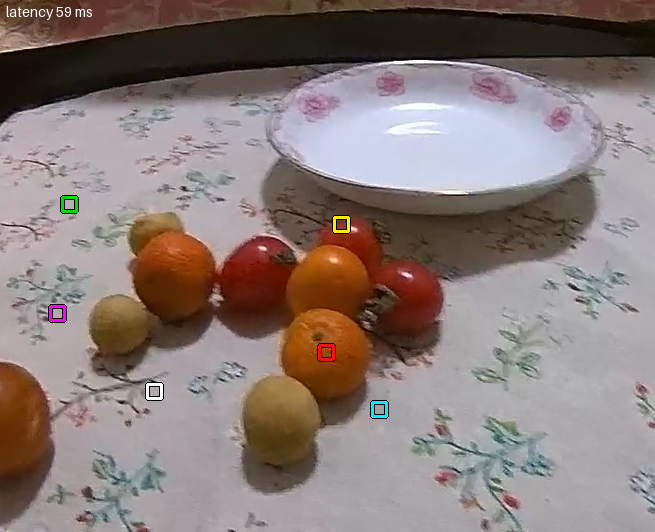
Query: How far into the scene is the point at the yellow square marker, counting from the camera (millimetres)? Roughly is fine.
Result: Approx. 277 millimetres
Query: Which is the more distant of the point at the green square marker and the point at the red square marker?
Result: The point at the green square marker
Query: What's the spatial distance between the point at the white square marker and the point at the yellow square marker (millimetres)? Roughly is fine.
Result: Approx. 104 millimetres
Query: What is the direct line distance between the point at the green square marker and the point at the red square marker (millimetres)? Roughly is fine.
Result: Approx. 227 millimetres
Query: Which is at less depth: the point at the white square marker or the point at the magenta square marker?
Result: The point at the white square marker
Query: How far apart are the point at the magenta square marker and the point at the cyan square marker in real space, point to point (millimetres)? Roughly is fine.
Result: Approx. 162 millimetres
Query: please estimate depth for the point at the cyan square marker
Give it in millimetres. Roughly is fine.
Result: Approx. 225 millimetres
